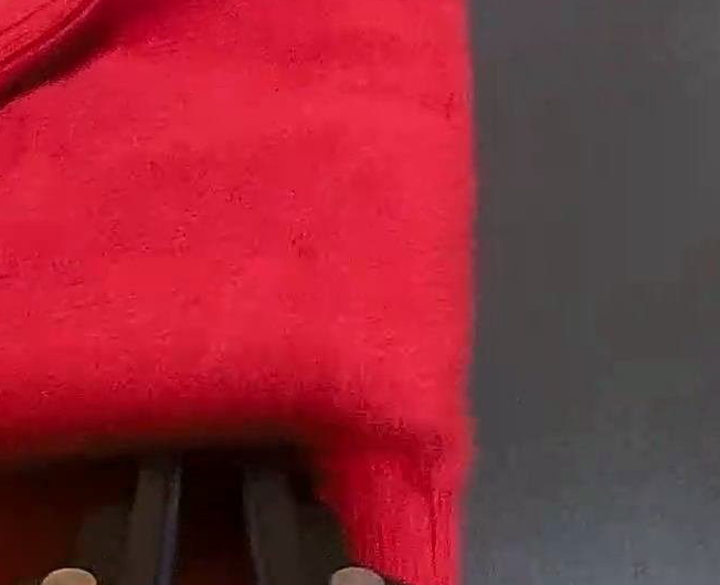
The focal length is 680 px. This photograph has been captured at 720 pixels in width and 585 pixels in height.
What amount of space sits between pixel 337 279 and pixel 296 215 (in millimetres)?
20

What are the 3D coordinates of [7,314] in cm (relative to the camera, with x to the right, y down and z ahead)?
(-7.2, 0.5, 12.7)

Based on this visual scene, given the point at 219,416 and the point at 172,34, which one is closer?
the point at 219,416

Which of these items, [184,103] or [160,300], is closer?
[160,300]

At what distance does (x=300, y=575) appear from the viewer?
8.6cm

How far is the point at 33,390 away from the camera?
114 millimetres

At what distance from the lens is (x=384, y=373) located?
12.1 centimetres

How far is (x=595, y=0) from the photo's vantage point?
241 millimetres

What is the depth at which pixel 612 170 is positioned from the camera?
192mm

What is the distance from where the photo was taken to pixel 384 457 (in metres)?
0.116

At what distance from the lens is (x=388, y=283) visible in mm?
137

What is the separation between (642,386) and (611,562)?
0.141ft

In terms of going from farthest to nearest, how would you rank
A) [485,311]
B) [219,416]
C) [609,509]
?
[485,311] > [609,509] > [219,416]

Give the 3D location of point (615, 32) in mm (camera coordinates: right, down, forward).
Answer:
(99, -93, 230)

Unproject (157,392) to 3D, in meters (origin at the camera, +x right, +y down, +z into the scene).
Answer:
(-0.034, 0.017, 0.112)

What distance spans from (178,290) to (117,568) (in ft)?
0.199

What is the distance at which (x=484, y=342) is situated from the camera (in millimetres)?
164

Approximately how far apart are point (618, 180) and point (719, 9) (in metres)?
0.123

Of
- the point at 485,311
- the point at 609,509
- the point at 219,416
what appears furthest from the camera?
the point at 485,311

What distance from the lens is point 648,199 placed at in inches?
7.32

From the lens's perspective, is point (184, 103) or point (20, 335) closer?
point (20, 335)

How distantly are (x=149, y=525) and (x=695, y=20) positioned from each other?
0.855ft

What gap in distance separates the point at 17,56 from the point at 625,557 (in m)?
0.198
